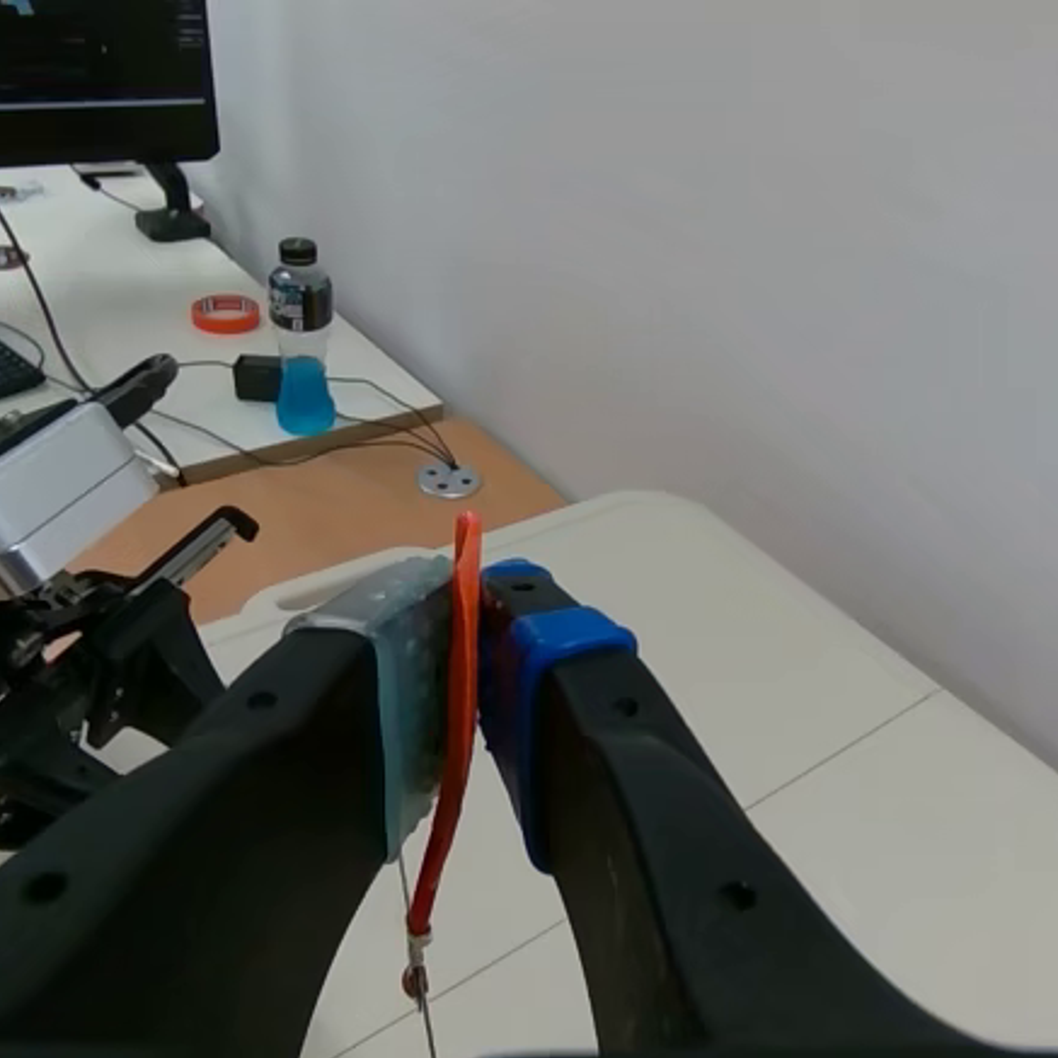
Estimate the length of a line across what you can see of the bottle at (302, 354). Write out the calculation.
True size ≈ 22.5 cm
Edges: (300, 238), (304, 434)
Size in the image = √((304 − 300)² + (434 − 238)²) = 196 px
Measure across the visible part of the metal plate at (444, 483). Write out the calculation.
True size ≈ 7.5 cm
Edges: (417, 480), (483, 480)
Size in the image = 483 − 417 = 66 px
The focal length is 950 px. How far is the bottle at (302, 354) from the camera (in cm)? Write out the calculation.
Distance from the camera = focal length × true size / size in the image = 950 × 22.5 / 196 = 109.1 cm
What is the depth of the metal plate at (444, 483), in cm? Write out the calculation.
Distance from the camera = focal length × true size / size in the image = 950 × 7.5 / 66 = 108.0 cm
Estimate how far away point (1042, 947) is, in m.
0.47
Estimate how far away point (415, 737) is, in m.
0.11
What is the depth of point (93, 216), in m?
1.55
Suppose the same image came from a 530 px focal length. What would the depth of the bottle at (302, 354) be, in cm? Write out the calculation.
Distance from the camera = focal length × true size / size in the image = 530 × 22.5 / 196 = 60.8 cm
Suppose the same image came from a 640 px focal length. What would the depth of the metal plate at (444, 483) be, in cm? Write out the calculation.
Distance from the camera = focal length × true size / size in the image = 640 × 7.5 / 66 = 72.7 cm
